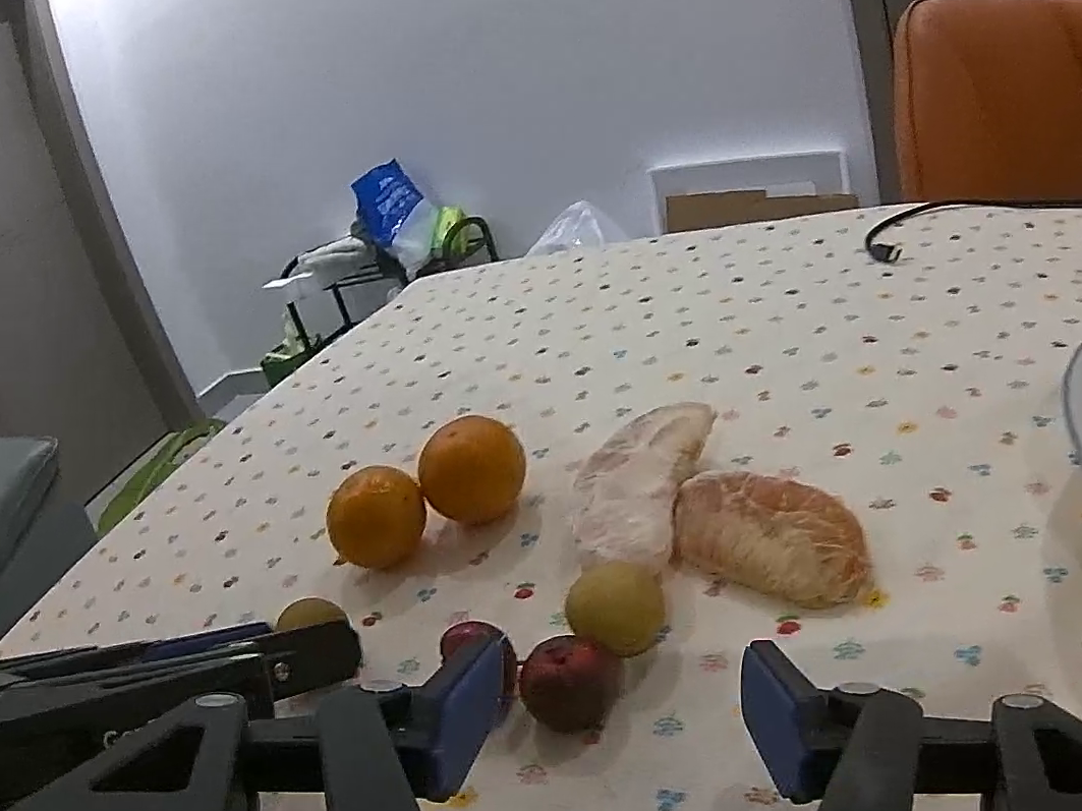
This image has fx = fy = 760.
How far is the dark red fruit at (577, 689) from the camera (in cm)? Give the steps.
True size ≈ 2.6 cm
Opposite edges: (523, 662), (611, 707)
Size in the image = √((611 − 523)² + (707 − 662)²) = 99 px
Distance = focal length × true size ÷ size in the image = 760 × 2.6 ÷ 99 = 20.0 cm
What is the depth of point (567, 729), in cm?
19.4
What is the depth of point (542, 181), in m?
1.796
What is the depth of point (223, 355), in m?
2.567
